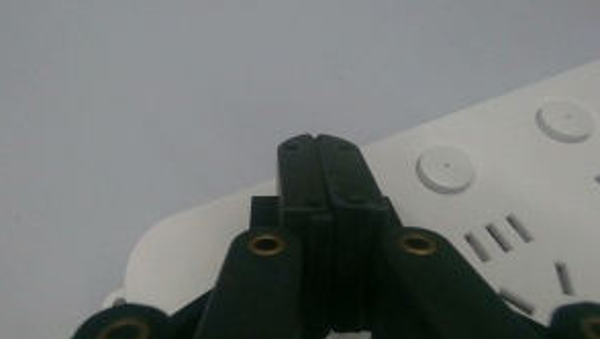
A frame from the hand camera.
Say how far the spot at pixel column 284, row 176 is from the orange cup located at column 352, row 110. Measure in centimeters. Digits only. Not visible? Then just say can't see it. can't see it
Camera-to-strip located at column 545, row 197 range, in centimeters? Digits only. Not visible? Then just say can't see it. 12
